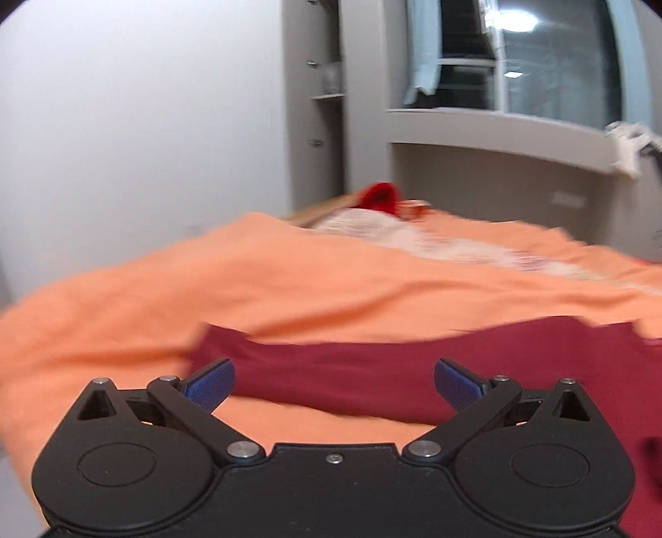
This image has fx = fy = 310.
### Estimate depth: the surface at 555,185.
about 162.6 centimetres

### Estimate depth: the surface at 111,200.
about 96.3 centimetres

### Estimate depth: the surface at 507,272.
about 47.0 centimetres

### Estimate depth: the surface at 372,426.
about 22.4 centimetres

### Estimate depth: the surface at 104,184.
about 91.4 centimetres

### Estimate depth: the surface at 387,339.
about 35.1 centimetres

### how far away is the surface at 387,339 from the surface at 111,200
about 122.0 centimetres

